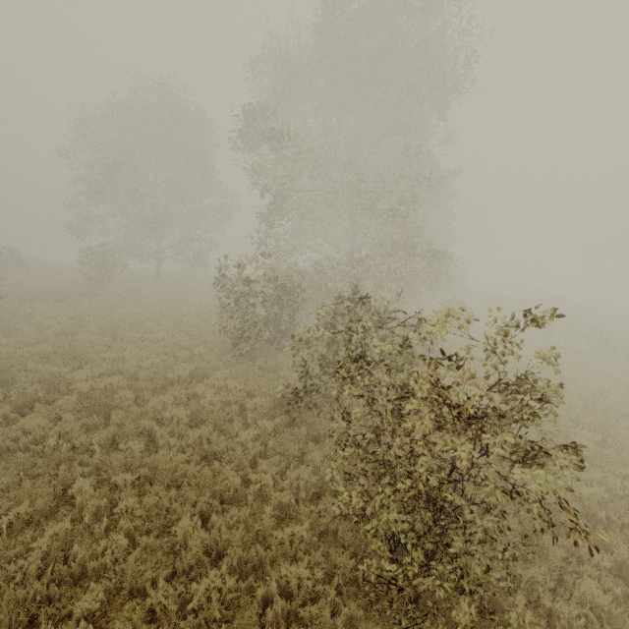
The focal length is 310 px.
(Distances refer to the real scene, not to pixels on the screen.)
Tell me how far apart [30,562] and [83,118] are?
2746cm

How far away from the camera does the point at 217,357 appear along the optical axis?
1261cm

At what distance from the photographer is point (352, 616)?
417 cm

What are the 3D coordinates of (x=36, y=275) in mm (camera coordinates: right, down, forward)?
(-22291, -3117, 25250)

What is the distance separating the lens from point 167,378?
9.97m

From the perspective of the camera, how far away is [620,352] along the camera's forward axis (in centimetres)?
1717

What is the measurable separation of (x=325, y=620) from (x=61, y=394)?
28.1 ft

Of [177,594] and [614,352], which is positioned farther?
[614,352]

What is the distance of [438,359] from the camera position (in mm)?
2857

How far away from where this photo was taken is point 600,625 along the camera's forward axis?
4.44 m

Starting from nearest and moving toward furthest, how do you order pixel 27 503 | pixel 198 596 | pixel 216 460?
pixel 198 596 → pixel 27 503 → pixel 216 460

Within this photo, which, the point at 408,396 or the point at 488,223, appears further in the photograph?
the point at 488,223

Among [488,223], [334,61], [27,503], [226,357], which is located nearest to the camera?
[27,503]

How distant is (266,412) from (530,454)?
6.46 m

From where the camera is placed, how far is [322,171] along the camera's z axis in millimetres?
16938

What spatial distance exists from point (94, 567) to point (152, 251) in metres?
26.7

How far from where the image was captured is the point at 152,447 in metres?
7.27

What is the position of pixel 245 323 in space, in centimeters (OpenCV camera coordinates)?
(-271, 37, 1231)

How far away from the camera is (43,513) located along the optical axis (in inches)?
207

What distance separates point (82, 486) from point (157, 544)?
207 cm

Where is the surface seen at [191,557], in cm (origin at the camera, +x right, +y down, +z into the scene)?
(-181, 357, 462)

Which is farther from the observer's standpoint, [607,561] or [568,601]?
[607,561]

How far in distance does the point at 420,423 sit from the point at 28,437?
8.13 metres
